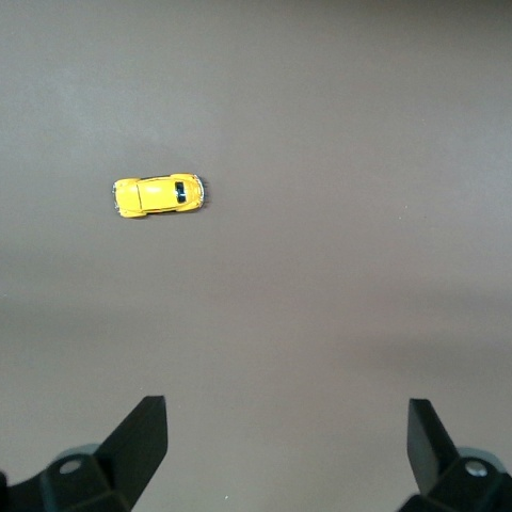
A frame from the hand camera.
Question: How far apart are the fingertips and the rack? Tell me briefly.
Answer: No rack in view, so I can't say.

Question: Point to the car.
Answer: column 158, row 196

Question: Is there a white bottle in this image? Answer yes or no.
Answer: no

